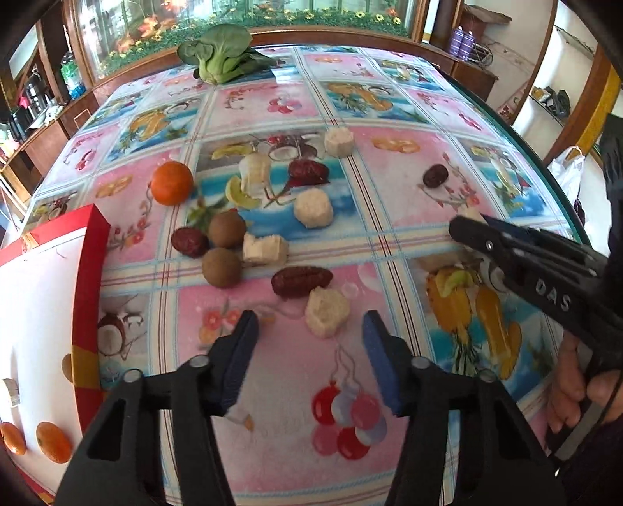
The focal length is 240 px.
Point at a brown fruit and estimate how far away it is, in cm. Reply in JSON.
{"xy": [221, 266], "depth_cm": 12.1}
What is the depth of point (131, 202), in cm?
16.3
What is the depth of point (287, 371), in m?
0.111
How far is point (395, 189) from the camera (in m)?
0.175
